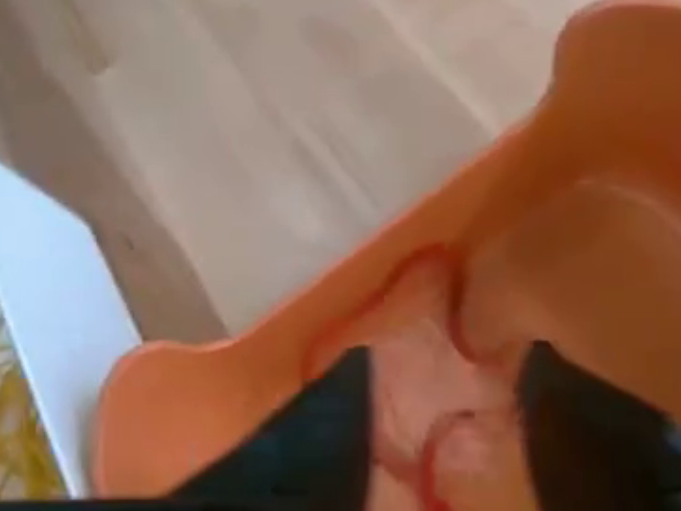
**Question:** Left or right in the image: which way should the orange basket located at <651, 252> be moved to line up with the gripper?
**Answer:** Left

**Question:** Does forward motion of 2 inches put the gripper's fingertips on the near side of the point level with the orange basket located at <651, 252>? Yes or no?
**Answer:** Yes

